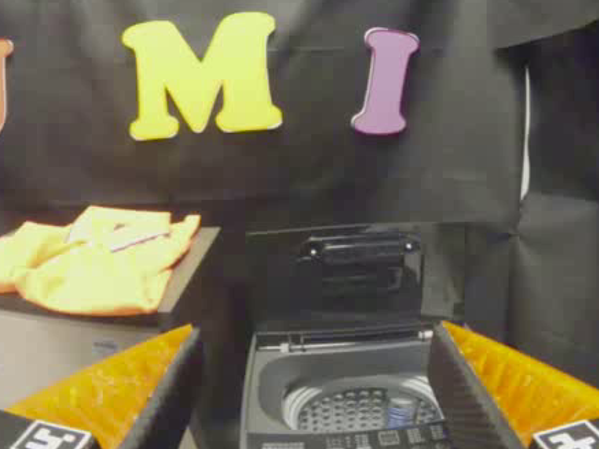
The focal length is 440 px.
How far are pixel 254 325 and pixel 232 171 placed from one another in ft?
1.50

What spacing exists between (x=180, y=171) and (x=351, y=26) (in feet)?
1.85

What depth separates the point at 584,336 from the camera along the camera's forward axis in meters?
0.81

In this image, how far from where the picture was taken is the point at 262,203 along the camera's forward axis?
105.6cm

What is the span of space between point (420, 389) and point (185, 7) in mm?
1051

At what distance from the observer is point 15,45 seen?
0.87 meters

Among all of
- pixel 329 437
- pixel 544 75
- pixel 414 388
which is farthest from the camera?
pixel 544 75

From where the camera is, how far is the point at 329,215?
1.08 m

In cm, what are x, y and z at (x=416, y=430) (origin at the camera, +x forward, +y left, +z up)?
(51.6, -14.8, -32.4)

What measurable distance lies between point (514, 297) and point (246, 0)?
1.05 metres

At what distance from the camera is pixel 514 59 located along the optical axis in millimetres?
892

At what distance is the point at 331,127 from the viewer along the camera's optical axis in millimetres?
1003

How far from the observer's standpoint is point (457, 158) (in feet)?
3.30

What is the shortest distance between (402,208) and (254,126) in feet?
1.41

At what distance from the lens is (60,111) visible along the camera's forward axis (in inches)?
36.77

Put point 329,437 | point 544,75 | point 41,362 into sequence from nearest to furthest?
point 41,362 < point 329,437 < point 544,75

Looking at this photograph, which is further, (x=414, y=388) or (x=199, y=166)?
(x=199, y=166)

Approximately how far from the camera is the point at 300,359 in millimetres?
718

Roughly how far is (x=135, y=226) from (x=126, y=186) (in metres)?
0.40

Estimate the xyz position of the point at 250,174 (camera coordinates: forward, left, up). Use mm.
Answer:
(1026, 116, 133)

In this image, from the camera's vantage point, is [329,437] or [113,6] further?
[113,6]

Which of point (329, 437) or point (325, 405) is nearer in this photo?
point (329, 437)

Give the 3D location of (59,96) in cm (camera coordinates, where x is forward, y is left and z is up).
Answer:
(92.2, 59.6, 33.5)
